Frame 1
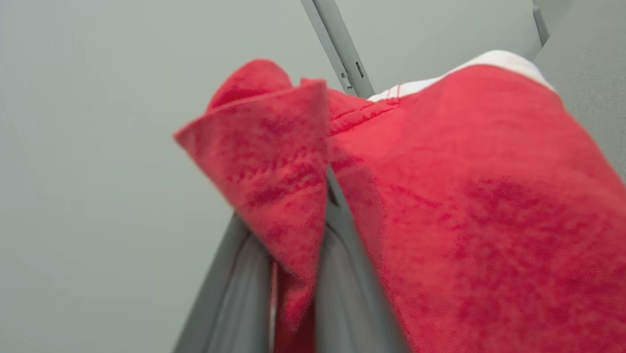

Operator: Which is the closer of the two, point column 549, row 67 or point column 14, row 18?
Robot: Point column 14, row 18 is in front.
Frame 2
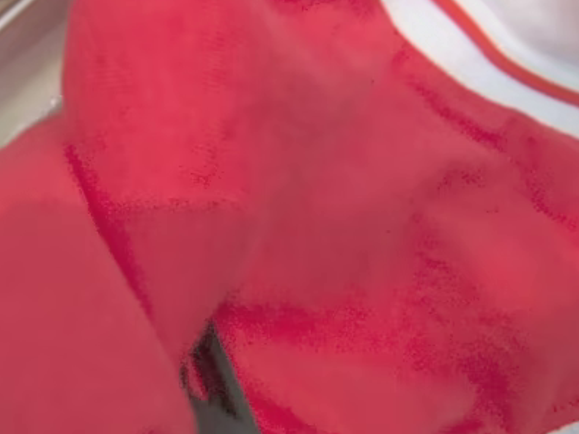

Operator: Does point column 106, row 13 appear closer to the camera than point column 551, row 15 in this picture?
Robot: yes
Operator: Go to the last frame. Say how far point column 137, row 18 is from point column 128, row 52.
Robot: Looks like 0.005 m.
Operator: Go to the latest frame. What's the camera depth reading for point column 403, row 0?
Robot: Roughly 0.159 m.
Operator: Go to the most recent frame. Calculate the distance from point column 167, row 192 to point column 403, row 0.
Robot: roughly 0.092 m
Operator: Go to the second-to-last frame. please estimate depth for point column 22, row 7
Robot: About 0.365 m from the camera.
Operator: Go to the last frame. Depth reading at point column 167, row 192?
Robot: Depth: 0.085 m.
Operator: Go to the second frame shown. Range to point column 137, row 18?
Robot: 0.089 m, roughly.
